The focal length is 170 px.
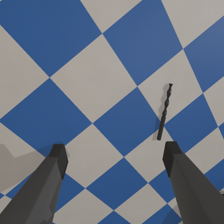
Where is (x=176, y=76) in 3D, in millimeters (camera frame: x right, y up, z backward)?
(66, 36, -172)

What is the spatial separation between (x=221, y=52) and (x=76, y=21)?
0.492ft

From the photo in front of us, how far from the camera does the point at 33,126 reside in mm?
150

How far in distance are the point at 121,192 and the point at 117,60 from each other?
0.512 feet

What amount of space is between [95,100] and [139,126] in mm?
57

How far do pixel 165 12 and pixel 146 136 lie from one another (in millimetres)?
121

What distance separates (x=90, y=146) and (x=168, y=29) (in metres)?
0.134

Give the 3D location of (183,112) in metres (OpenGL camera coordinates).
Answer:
(0.082, 0.000, -0.190)

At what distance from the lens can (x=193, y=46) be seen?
0.547ft

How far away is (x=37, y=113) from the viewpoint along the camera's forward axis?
5.81 inches

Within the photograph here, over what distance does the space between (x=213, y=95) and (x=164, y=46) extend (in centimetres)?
8.8

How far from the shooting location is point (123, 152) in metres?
0.186

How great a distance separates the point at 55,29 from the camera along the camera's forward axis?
131 mm

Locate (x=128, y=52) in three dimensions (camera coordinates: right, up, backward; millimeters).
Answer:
(15, 54, -151)

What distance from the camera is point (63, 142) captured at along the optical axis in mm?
163

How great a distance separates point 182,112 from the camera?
19.0 centimetres

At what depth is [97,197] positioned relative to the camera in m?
0.198

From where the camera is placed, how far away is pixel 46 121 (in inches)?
5.99
